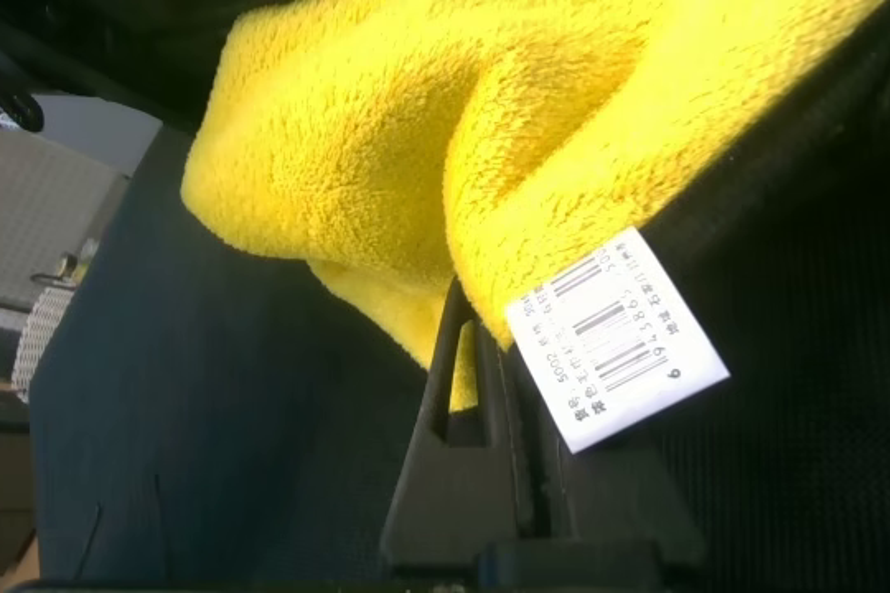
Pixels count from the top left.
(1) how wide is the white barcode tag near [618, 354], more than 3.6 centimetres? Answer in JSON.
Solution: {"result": false}
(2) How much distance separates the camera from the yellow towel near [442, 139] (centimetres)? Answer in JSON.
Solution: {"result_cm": 11.7}
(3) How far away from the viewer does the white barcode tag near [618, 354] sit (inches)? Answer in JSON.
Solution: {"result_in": 3.0}
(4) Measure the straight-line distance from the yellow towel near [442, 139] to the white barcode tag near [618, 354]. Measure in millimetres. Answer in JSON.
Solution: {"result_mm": 65}
